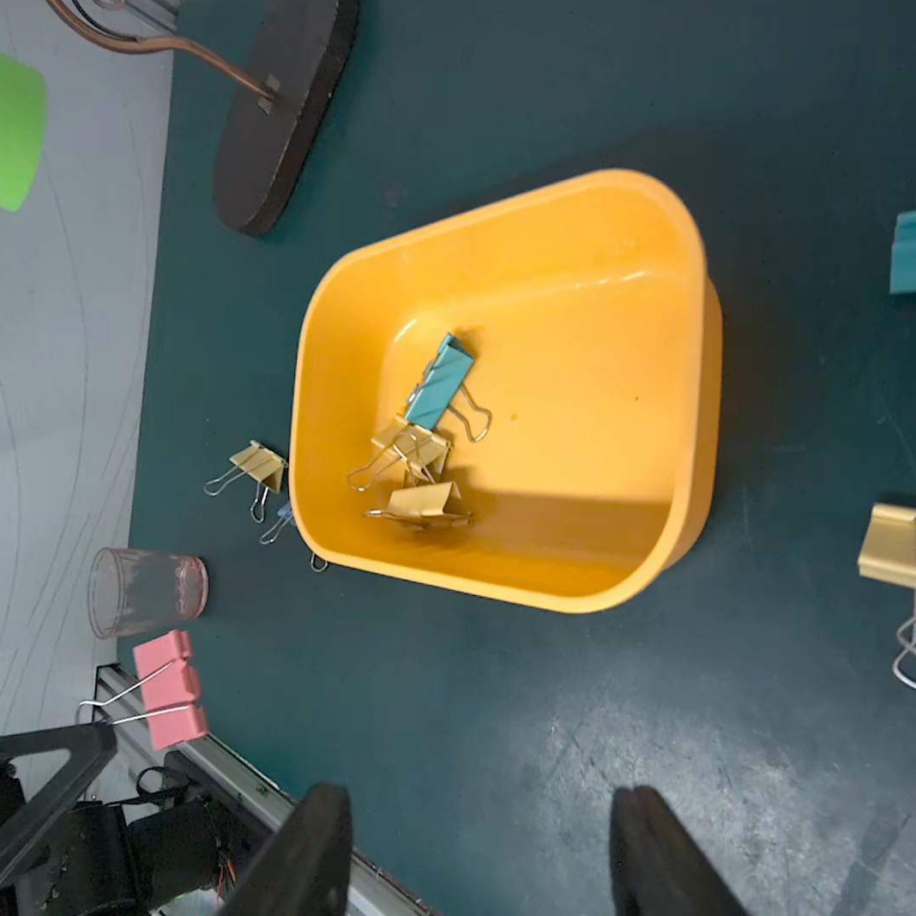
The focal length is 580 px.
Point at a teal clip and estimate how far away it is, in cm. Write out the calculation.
Position in the image: (439, 382)
Edges: (415, 424), (461, 346)
Apparent span = √((461 - 415)² + (424 - 346)²) = 91 px
Real span ≈ 5.1 cm
Distance from the camera = focal length · real span / apparent span = 580 · 5.1 / 91 = 32.5 cm
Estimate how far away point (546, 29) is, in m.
0.335
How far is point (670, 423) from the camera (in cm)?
26.8
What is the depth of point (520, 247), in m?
0.287
